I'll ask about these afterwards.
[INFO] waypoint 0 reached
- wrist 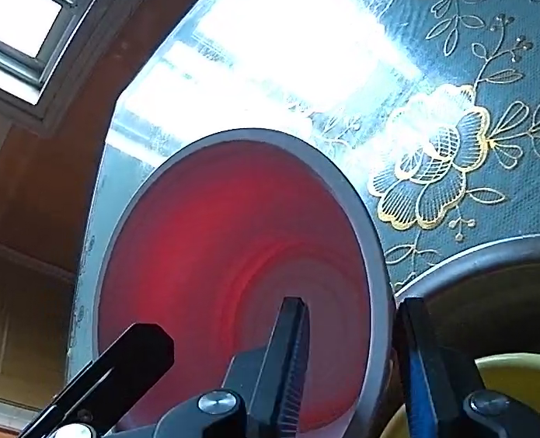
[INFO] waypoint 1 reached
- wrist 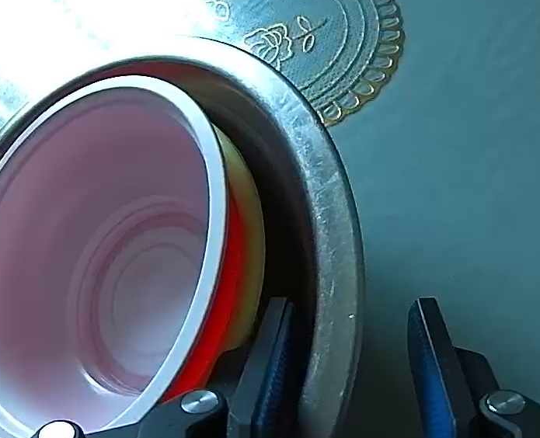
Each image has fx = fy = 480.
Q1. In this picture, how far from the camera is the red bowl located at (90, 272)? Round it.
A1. Approx. 17 cm

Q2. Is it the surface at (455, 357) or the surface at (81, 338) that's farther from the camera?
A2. The surface at (81, 338)

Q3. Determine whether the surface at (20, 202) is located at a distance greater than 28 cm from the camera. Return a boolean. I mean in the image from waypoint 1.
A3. False

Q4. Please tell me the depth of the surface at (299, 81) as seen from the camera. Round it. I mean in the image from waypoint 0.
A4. Approx. 41 cm

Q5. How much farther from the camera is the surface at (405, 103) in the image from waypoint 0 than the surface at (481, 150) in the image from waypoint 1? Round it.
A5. 14 cm

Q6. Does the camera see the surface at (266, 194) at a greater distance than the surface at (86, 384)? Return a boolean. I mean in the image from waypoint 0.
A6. True

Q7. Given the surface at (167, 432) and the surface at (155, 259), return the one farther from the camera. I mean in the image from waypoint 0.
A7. The surface at (155, 259)

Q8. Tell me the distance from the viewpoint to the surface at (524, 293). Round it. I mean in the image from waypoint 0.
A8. Approx. 15 cm

